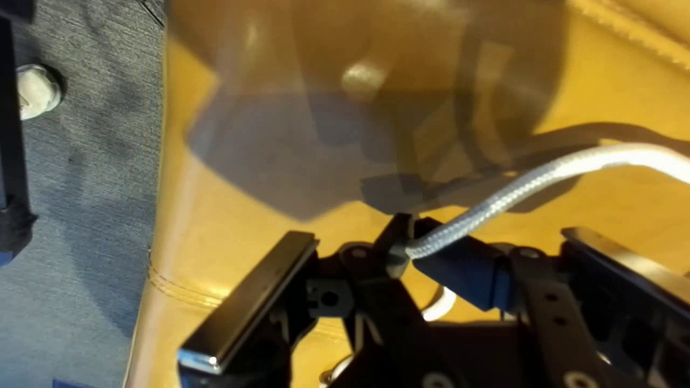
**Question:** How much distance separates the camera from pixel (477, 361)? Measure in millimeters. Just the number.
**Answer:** 85

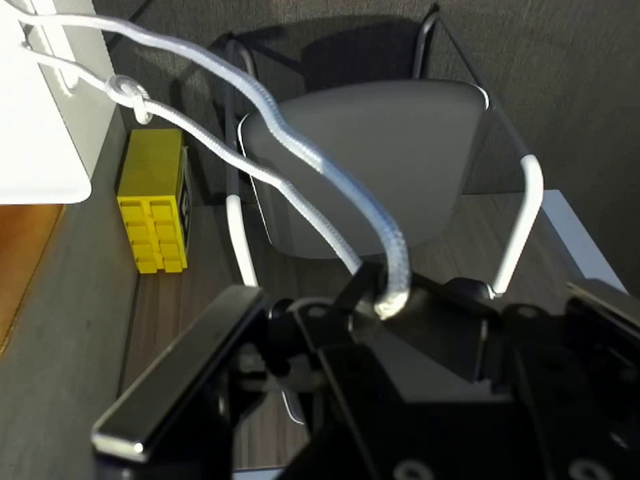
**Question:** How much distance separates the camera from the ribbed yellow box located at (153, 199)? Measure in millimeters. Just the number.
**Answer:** 1241

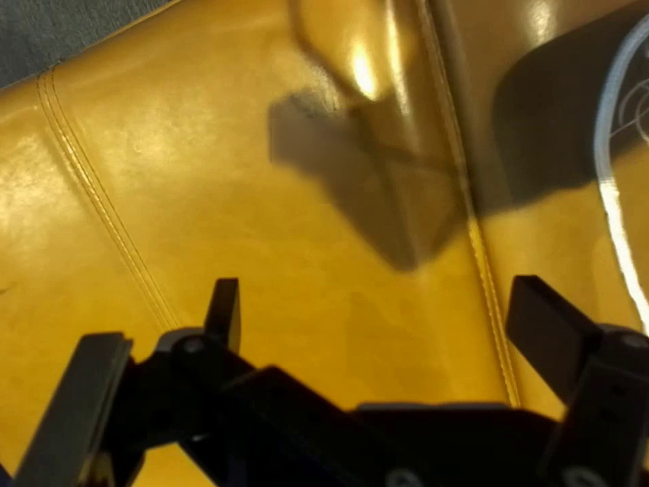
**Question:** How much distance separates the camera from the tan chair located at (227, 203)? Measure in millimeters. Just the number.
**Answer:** 305

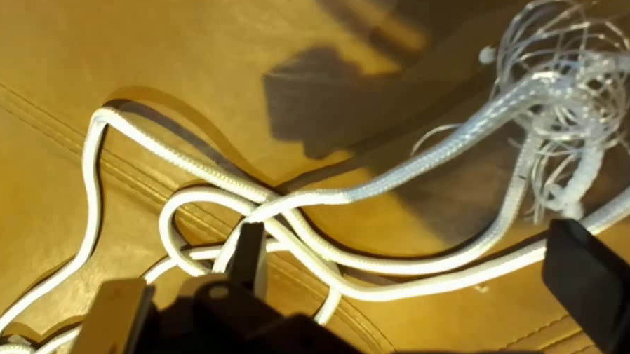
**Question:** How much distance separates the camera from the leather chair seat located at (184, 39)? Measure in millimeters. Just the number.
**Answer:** 204

